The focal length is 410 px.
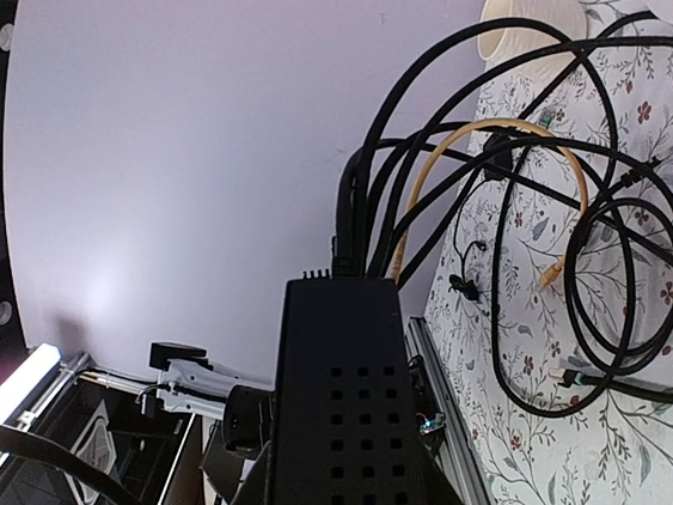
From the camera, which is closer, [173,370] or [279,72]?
[173,370]

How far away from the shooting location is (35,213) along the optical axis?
2.393 feet

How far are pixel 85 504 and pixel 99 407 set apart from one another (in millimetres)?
1115

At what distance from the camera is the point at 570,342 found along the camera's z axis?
11.70 inches

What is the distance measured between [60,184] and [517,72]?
33.63 inches

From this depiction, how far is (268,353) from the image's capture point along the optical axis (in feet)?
2.780

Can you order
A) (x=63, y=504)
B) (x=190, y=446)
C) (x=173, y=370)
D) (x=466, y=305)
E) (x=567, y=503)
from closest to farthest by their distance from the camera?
(x=567, y=503)
(x=173, y=370)
(x=466, y=305)
(x=63, y=504)
(x=190, y=446)

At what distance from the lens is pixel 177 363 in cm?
43.9

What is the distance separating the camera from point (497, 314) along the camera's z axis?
0.444m

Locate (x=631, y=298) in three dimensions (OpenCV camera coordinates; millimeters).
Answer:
(201, 32, 225)

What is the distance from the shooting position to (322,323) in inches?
3.74

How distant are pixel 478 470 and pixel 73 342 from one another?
938 mm

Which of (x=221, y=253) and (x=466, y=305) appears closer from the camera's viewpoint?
(x=466, y=305)

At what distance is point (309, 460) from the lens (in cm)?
7.0

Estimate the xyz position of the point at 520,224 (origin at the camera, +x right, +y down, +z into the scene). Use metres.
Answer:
(0.206, -0.031, 0.423)

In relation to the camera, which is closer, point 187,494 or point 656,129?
point 656,129

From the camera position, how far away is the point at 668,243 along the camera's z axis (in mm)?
203

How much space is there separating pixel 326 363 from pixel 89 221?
2.728 feet

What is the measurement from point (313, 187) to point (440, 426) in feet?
1.465

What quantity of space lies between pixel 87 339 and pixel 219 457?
1.557 feet

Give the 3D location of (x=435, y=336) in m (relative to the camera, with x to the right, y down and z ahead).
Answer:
(0.161, 0.137, 0.641)

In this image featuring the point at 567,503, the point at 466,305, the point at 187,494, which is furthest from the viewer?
the point at 187,494

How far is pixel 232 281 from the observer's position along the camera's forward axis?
784 mm
